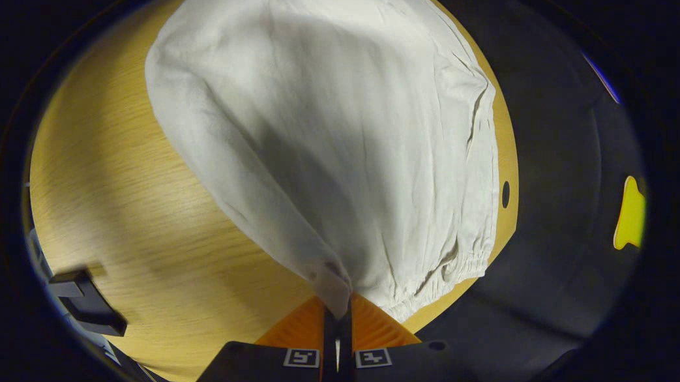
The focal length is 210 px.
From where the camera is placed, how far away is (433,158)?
16.9 centimetres

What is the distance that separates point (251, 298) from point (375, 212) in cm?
10.9

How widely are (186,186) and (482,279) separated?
2.126 ft

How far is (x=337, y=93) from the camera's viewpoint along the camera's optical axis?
0.13 metres

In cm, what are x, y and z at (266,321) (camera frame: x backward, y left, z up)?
(-11.4, 5.2, -10.4)

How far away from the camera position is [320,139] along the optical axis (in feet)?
0.41

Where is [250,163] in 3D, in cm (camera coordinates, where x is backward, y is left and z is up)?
(-10.4, 4.8, 1.7)

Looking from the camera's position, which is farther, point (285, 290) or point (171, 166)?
point (285, 290)

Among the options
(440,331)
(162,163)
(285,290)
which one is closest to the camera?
(162,163)

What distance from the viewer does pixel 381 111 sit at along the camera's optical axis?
0.14 m

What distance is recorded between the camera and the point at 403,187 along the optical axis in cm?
15.5

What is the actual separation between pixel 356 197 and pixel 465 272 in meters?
0.19

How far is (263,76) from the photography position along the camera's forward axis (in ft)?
0.35

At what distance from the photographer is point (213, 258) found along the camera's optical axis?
10.0 centimetres

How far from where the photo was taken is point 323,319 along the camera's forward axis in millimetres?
91

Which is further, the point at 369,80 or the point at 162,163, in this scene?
the point at 369,80

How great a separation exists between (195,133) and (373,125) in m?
0.12

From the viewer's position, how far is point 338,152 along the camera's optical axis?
0.13 m

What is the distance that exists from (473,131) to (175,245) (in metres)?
0.31

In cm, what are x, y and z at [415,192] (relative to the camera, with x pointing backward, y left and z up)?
(-16.0, -6.1, -0.1)

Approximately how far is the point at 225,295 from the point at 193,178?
0.275 feet

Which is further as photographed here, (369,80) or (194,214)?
(369,80)

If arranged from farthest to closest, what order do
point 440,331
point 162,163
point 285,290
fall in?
point 440,331 > point 285,290 > point 162,163
